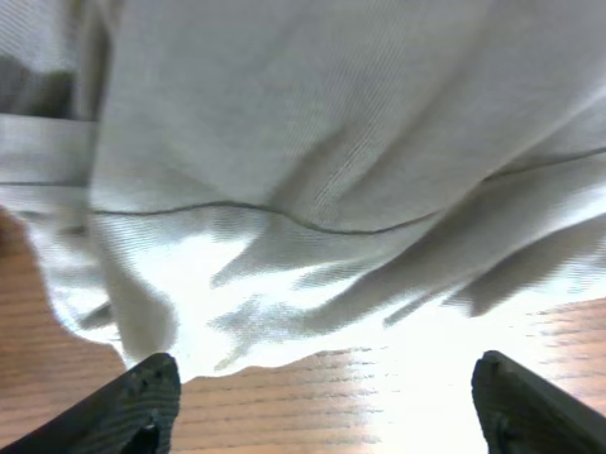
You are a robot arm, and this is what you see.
<question>How distant is the cream garment at (291, 171) from the gripper fingertips? No need to be exact. Reply in plain English.</question>
<answer>I estimate 2 inches.</answer>
